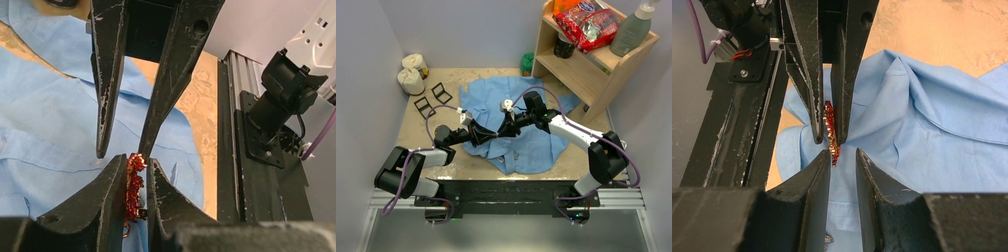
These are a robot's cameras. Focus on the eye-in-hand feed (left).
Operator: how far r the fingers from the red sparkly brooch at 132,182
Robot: ~1.6 centimetres
